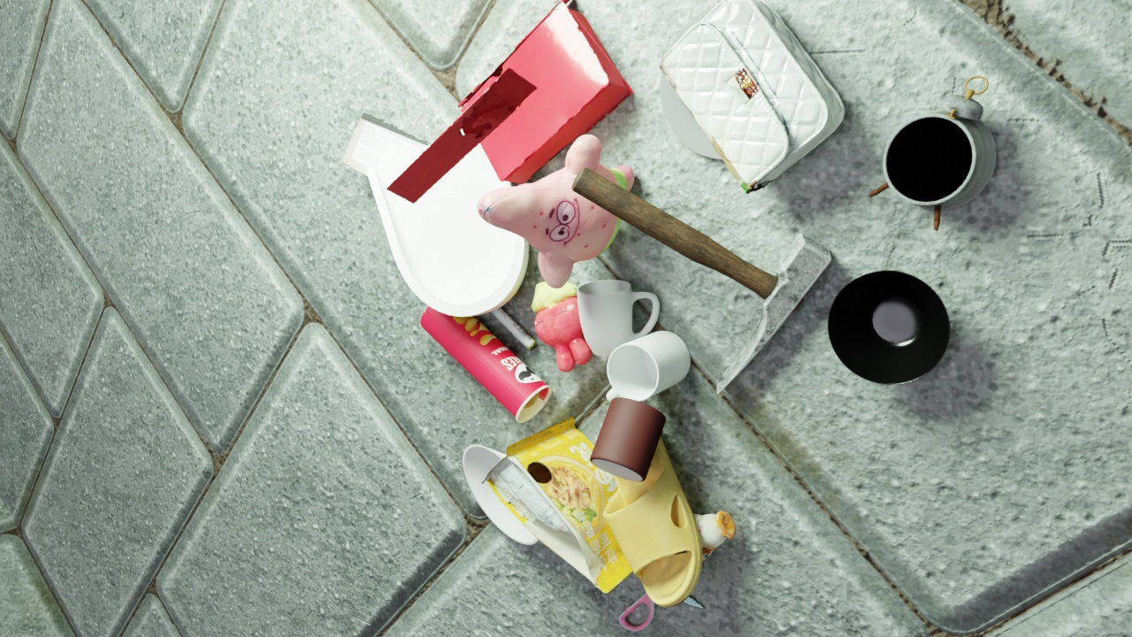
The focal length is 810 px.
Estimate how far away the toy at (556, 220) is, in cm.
98.9
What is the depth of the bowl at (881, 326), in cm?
88.5
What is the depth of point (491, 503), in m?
1.207
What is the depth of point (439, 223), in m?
1.125
